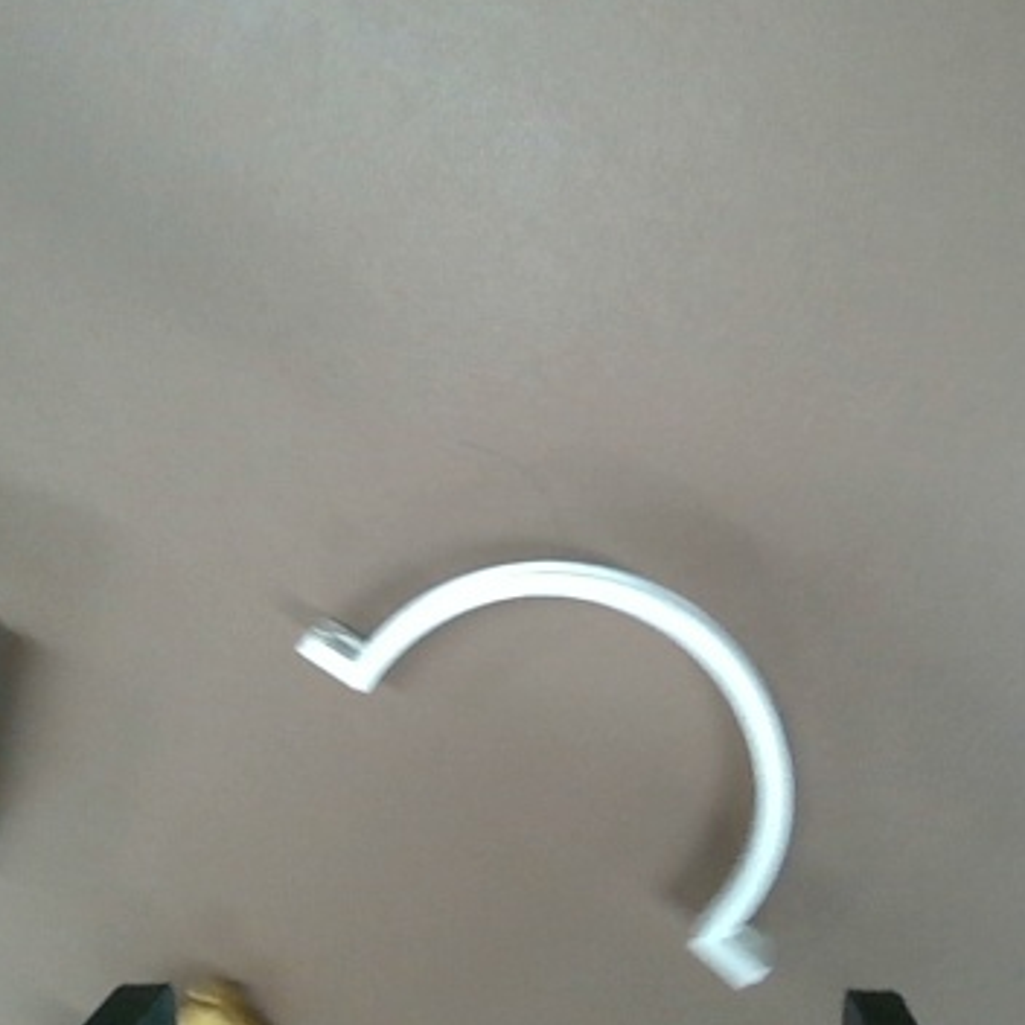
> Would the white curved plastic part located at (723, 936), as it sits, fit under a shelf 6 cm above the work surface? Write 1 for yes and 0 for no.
1
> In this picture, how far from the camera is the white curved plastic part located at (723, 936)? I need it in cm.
Approximately 40 cm
